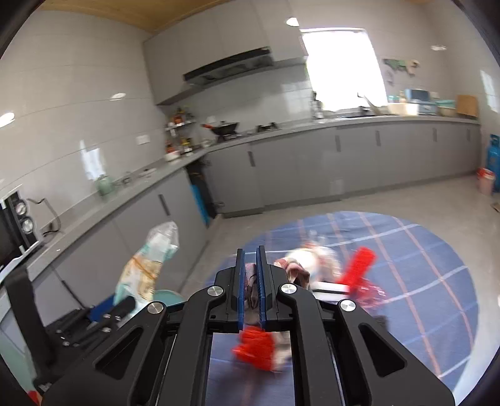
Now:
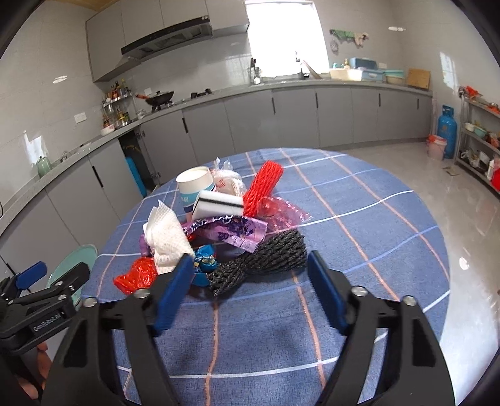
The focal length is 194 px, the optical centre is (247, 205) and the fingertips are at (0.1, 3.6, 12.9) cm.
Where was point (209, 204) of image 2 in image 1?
[323, 294]
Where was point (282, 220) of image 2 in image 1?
[369, 297]
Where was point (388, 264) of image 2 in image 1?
[436, 337]
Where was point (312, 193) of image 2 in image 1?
[390, 269]
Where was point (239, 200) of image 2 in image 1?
[342, 288]
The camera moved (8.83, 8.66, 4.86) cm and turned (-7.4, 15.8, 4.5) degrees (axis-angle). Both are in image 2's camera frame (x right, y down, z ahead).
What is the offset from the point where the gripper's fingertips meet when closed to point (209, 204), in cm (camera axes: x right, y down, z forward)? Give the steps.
Match in image 1: (323, 294)
Lens distortion: too large to triangulate
Depth ≈ 22.2 cm
Right of the camera = (x − centre x) × depth / focal length = (209 − 247) × 22.2 / 194 = -4.3 cm
Down from the camera = (y − centre y) × depth / focal length = (204 − 205) × 22.2 / 194 = -0.1 cm
Offset = (right, down, depth) − fingertips = (-4.3, -0.1, 22.2) − (0.1, 3.6, 12.9) = (-4.4, -3.7, 9.3) cm
Is that point where the fingertips would close? no
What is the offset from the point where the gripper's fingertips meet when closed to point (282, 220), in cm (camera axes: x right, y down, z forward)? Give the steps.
Match in image 1: (369, 297)
Lens distortion: too large to triangulate
Depth ≈ 23.9 cm
Right of the camera = (x − centre x) × depth / focal length = (282 − 247) × 23.9 / 194 = 4.3 cm
Down from the camera = (y − centre y) × depth / focal length = (220 − 205) × 23.9 / 194 = 1.8 cm
Offset = (right, down, depth) − fingertips = (4.3, 1.8, 23.9) − (0.1, 3.6, 12.9) = (4.2, -1.8, 11.0) cm
Is that point where the fingertips would close? no
